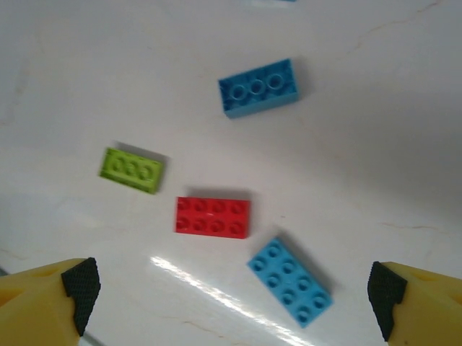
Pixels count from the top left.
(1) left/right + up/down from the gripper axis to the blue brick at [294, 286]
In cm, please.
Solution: Right 4.7 cm, down 10.2 cm
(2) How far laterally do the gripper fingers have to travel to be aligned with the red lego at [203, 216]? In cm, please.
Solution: Left 2.5 cm
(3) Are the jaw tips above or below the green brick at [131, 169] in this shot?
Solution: Below
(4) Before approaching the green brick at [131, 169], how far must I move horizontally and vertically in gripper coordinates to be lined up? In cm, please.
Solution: Left 10.0 cm, down 5.0 cm
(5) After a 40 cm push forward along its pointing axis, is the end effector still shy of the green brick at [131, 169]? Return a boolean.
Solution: False
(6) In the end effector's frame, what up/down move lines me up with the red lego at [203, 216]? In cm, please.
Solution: Down 7.0 cm
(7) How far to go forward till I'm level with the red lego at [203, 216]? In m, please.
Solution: 0.130 m
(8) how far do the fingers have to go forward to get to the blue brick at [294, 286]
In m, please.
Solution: 0.085 m
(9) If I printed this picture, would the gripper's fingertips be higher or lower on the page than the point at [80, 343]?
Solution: Higher
